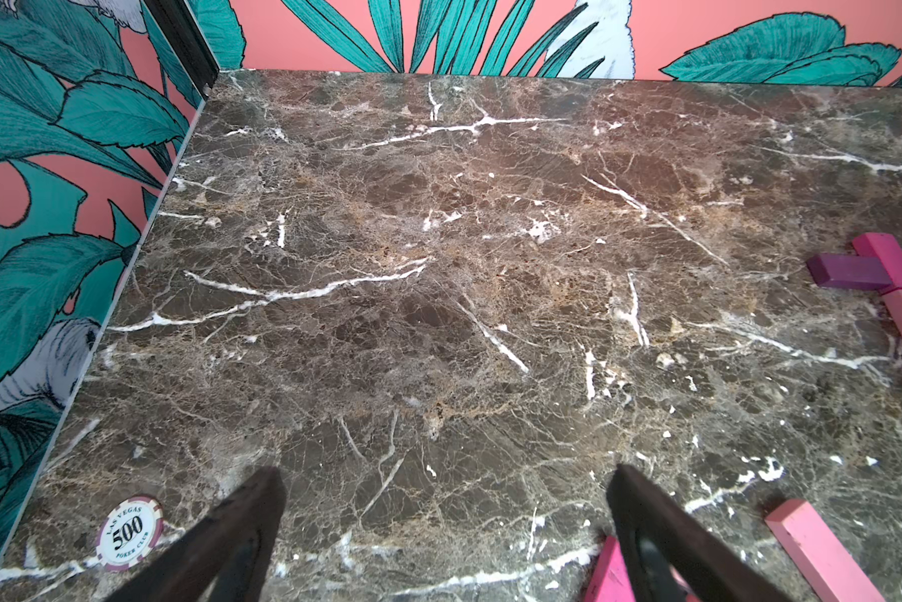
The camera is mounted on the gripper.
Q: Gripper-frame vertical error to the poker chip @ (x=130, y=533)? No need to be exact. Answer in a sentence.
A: Viewed through the wrist-mounted camera, the poker chip @ (x=130, y=533) is displaced vertically from the gripper's boresight by 6 inches down.
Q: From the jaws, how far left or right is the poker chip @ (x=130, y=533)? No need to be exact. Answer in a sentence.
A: The arm's lateral step to align the jaws with the poker chip @ (x=130, y=533) is 8 inches to the left.
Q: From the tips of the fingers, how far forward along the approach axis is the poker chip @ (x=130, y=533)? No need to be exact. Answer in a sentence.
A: The fingertips would draw level with the poker chip @ (x=130, y=533) after a forward move of 3 inches.
